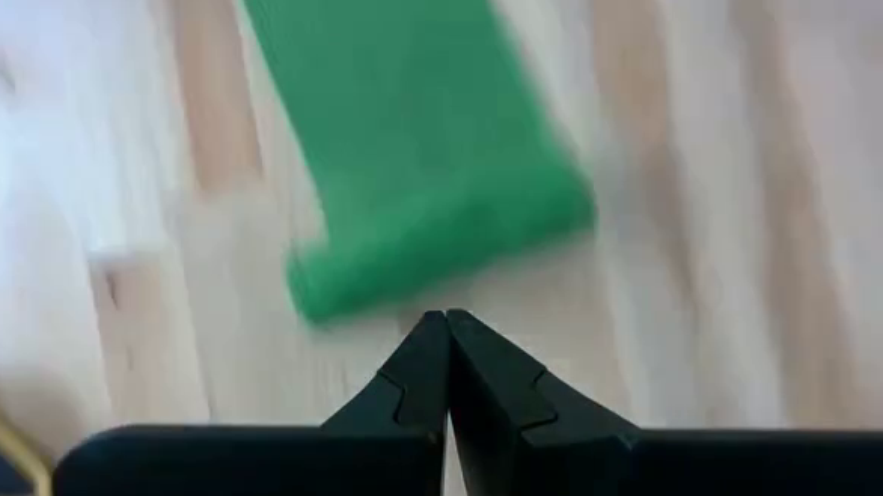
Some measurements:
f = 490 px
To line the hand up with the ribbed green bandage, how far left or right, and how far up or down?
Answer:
right by 1.0 cm, up by 1.1 cm
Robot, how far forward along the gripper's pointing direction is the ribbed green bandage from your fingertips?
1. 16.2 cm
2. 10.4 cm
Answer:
2.
